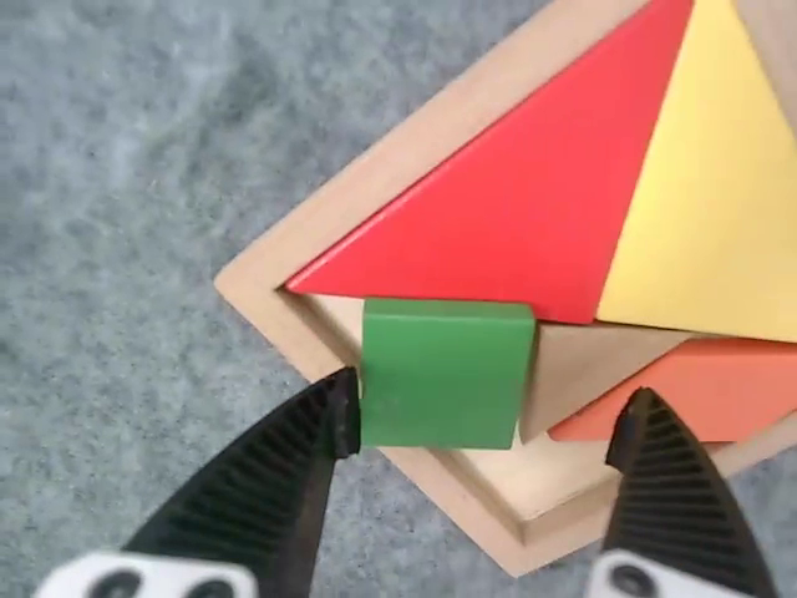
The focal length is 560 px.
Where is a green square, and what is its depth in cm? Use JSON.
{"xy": [442, 371], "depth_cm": 12.2}
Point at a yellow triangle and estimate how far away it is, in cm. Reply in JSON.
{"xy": [710, 212], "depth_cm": 11.4}
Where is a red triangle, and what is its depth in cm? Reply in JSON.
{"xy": [523, 201], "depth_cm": 11.3}
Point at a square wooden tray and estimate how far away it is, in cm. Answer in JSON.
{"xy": [375, 187], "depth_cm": 11.2}
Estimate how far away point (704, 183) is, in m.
0.112
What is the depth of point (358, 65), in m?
0.111
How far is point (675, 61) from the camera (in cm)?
10.2
